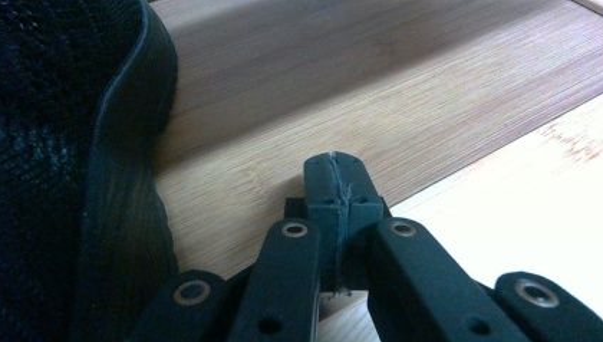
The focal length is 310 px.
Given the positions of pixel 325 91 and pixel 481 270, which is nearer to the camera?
pixel 481 270

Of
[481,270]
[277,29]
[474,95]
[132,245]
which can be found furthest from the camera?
[277,29]

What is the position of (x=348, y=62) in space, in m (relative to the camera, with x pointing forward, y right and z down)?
(0.155, 0.023, -0.054)

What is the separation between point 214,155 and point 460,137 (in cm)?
10.2

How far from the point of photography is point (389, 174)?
0.395ft

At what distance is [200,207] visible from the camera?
0.384 ft

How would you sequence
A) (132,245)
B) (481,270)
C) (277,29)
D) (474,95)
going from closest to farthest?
(132,245), (481,270), (474,95), (277,29)

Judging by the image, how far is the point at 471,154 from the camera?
0.123 m

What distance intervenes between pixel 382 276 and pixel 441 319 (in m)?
0.020

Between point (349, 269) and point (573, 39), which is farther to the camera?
point (573, 39)

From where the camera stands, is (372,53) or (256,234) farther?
(372,53)

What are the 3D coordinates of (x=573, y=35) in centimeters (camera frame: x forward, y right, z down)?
(15.6, 13.7, -6.9)

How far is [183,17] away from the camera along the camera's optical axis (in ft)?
0.600

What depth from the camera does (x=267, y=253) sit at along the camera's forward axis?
0.064 meters

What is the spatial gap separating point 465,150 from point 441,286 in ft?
0.284

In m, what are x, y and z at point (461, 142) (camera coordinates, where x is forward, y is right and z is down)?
(0.126, 0.065, -0.011)

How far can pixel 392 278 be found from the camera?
2.46 inches

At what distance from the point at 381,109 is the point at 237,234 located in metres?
0.081

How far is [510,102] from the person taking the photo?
0.445 feet

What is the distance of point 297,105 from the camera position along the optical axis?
142 millimetres

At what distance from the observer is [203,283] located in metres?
0.060

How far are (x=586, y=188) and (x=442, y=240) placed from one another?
6.1 centimetres

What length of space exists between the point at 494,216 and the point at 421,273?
0.070 m
